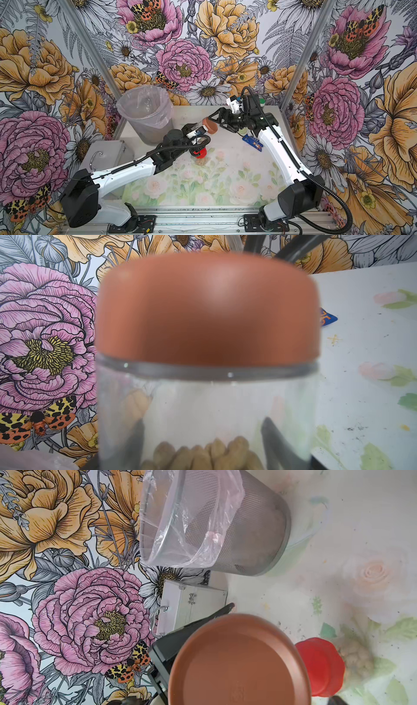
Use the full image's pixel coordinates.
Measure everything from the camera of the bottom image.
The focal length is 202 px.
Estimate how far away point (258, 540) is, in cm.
44.2
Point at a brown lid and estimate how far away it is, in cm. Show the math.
Position in the image: (239, 688)
Edges: (168, 687), (310, 687)
Apparent size = 310 - 168 = 142 px
Physical size ≈ 7.3 cm
Depth = focal length × physical size / apparent size = 202 × 7.3 / 142 = 10.4 cm
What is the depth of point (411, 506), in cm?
30.5
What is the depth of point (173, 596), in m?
0.602
